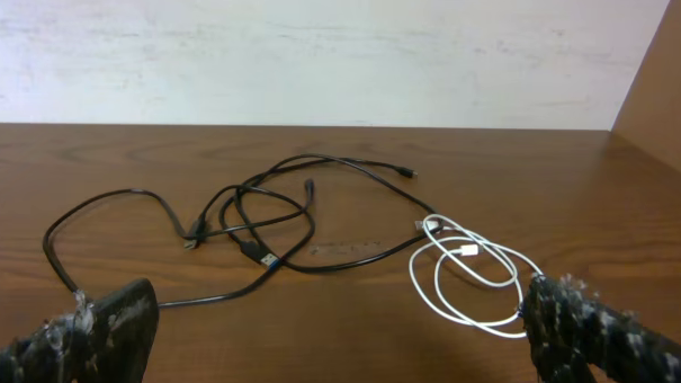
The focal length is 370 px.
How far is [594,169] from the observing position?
514 millimetres

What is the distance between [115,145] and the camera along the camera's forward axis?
524 mm

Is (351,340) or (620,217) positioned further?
(620,217)

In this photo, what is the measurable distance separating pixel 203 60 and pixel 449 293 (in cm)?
47.6

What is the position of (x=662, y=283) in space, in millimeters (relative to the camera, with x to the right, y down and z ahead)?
(291, 83, 334)

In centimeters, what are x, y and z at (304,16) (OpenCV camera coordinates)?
(-5.2, -25.3, 52.2)

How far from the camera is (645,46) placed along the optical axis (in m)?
0.575

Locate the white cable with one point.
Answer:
(472, 270)

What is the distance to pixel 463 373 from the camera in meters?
0.255

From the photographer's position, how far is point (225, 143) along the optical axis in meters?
0.543

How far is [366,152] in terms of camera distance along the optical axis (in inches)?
21.01

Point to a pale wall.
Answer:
(315, 52)

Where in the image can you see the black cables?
[259,225]

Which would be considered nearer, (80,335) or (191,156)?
(80,335)

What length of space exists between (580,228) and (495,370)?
0.225m

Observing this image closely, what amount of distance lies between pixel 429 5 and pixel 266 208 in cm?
37.6

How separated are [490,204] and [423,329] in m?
0.206

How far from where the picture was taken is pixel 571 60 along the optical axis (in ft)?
1.898

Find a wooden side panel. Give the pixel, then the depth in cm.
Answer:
(663,87), 55.5 cm

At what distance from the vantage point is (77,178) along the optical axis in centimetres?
44.7
